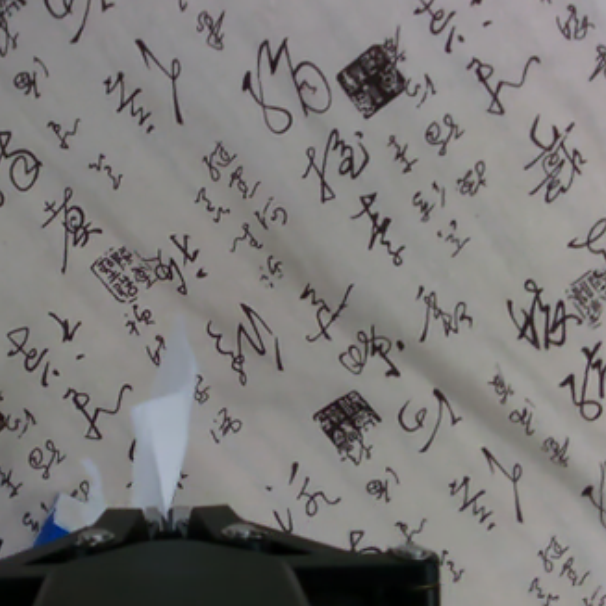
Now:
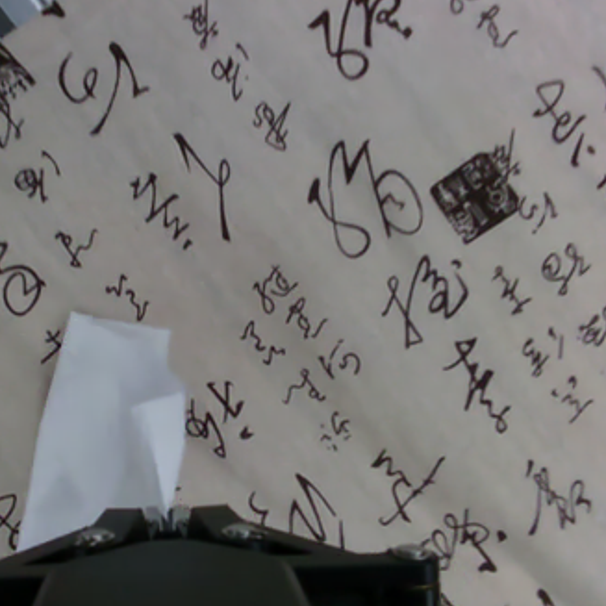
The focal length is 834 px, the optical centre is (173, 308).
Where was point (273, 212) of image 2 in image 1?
[215, 99]
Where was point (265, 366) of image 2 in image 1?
[215, 223]
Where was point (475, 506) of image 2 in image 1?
[378, 322]
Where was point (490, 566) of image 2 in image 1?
[395, 372]
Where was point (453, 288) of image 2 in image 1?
[357, 154]
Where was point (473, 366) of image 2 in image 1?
[375, 214]
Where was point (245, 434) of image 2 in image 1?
[201, 274]
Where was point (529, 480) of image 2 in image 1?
[420, 301]
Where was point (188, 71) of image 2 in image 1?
out of view
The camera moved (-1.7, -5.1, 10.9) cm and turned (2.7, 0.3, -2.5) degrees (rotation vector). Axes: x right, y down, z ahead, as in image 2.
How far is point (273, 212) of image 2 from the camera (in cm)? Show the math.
Match in image 1: (215, 99)
Lens distortion: small
With the camera's turn undone = (215, 99) rotated by (-2.7, -0.3, 2.5) degrees = (218, 142)
Parallax in y = 142 - 212 = -70 px
Pixels from centre = 142 - 308 = -166 px
Depth = (focal length · move down - pixels from centre · move ahead) / parallax = (834 · (-5.1) - (-166) · 10.9) / (-70) = (-4253.4 - (-1809.4)) / (-70) = -2444 / (-70) = 34.9 cm
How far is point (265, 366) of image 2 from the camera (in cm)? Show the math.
Match in image 1: (215, 223)
Lens distortion: small
With the camera's turn undone = (215, 223) rotated by (-2.7, -0.3, 2.5) degrees = (213, 264)
Parallax in y = 264 - 366 = -102 px
Pixels from centre = 264 - 308 = -44 px
Depth = (focal length · move down - pixels from centre · move ahead) / parallax = (834 · (-5.1) - (-44) · 10.9) / (-102) = (-4253.4 - (-479.6)) / (-102) = -3773.8 / (-102) = 37.0 cm
